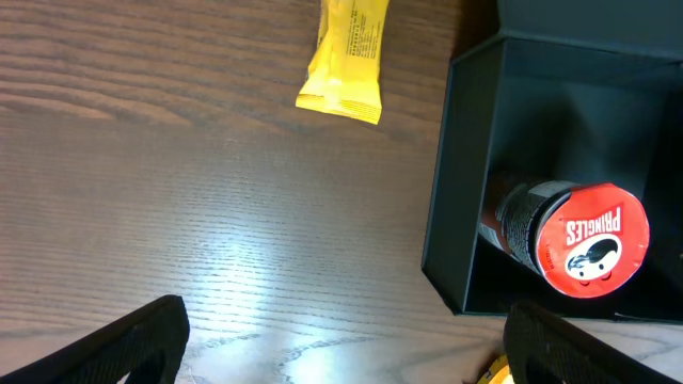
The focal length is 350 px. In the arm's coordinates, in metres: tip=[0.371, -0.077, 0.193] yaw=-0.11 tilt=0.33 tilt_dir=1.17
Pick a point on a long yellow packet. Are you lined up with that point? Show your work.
Long yellow packet: pixel (339, 91)
Where the gripper would land: (320, 198)
Gap right in the image: about 0.014 m
Gap up in the image: about 0.085 m
Image right, in the arm's axes = (cos(yaw), sin(yaw)) = (cos(-0.11), sin(-0.11)) = (0.994, -0.110)
Image up, in the arm's axes = (-sin(yaw), cos(yaw)) = (0.110, 0.994)
Move = gap right * image right + gap up * image up = 0.014 * (0.994, -0.110) + 0.085 * (0.110, 0.994) = (0.023, 0.083) m
Target = tip + move = (0.371, -0.077) + (0.023, 0.083) = (0.394, 0.006) m
Length of the move = sqrt(0.023^2 + 0.083^2) = 0.086 m
Lined up (within 0.02 m)? 0.086 >= 0.02, so no
